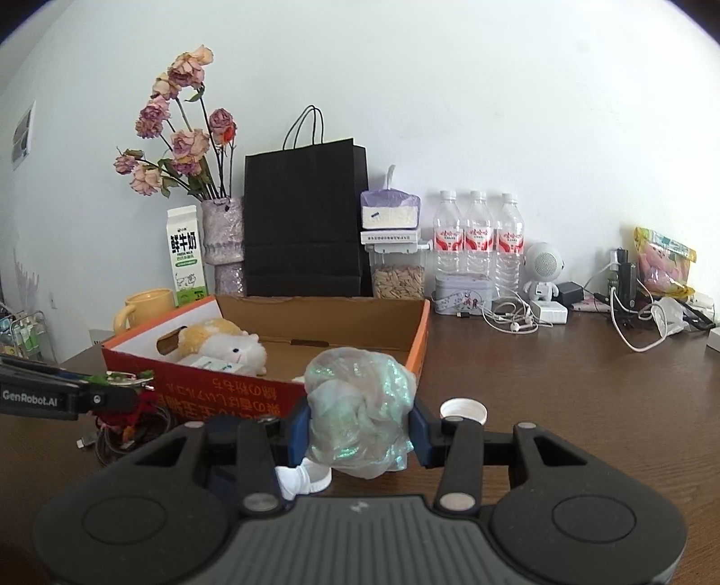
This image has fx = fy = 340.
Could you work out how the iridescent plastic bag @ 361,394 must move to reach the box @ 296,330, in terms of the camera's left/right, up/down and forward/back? left by 3.6 inches, up by 0.7 inches, forward by 13.8 inches
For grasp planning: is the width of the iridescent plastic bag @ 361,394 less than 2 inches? yes
